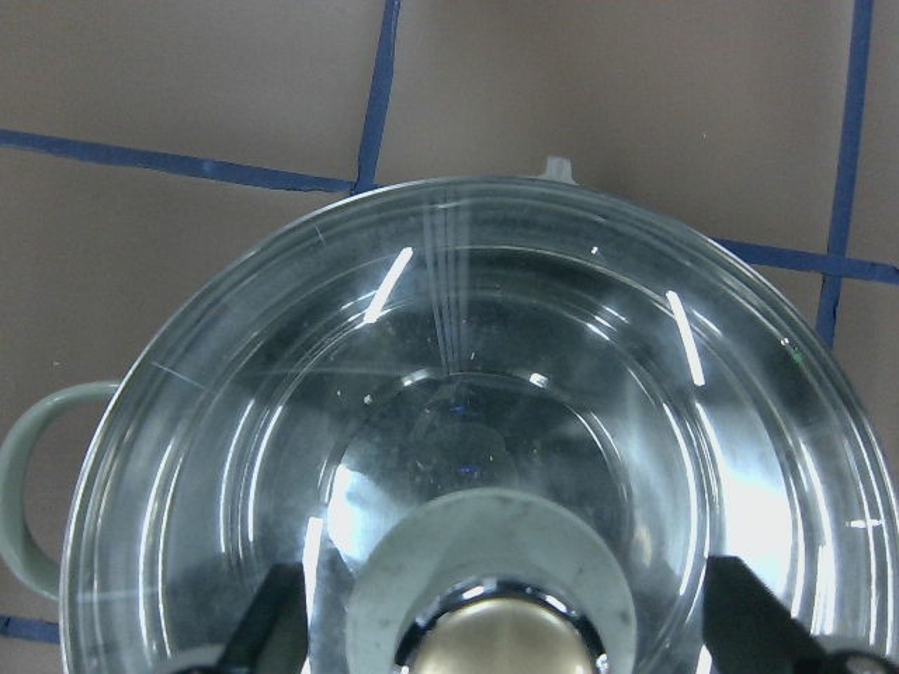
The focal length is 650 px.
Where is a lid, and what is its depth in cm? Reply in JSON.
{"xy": [431, 340], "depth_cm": 21.8}
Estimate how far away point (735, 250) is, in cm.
32.9
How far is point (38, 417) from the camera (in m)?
0.199
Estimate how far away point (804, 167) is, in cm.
33.2
